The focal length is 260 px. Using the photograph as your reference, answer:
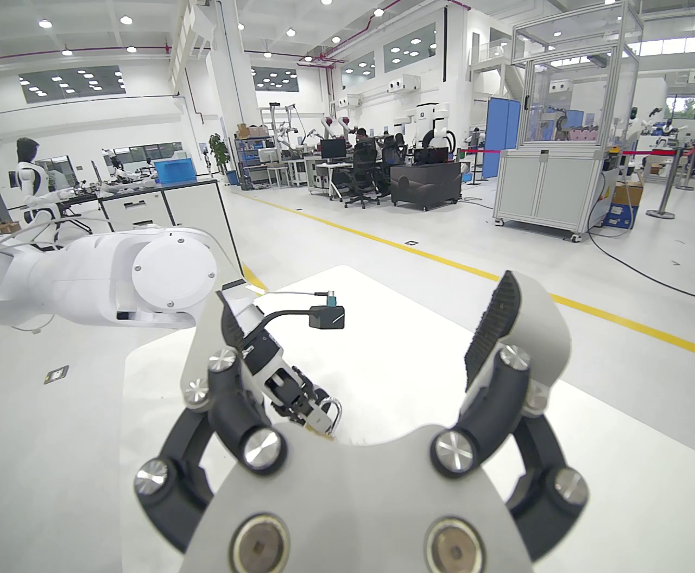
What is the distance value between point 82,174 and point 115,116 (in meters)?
1.583

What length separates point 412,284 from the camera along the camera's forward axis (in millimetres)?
2068

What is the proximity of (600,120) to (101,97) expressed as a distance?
30.007 ft

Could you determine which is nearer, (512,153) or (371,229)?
(512,153)

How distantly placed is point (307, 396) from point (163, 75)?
8877 mm

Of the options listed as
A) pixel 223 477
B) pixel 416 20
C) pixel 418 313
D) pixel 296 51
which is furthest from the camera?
pixel 296 51

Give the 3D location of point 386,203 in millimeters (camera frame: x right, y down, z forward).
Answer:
(672, -1307, 4777)

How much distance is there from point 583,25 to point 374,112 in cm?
541.7

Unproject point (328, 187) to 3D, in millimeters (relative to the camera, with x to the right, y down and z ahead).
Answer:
(-457, -1836, 5473)

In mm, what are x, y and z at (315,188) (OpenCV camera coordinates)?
(-844, -2102, 6299)

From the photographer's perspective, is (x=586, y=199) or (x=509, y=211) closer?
(x=586, y=199)

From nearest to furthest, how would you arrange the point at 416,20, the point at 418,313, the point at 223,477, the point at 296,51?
the point at 223,477 → the point at 418,313 → the point at 416,20 → the point at 296,51

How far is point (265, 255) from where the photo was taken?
2970 mm

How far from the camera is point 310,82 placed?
6.683 metres

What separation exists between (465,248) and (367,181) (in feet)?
9.380

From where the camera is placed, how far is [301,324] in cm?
59.9

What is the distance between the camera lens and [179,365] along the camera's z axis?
1.710 feet

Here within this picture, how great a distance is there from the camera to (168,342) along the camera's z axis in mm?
596

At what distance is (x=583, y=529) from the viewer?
0.226 metres

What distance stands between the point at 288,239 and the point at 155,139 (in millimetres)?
5711

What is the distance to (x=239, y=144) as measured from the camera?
227.99 inches

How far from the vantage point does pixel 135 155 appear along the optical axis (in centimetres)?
599.8

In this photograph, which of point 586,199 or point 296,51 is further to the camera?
point 296,51
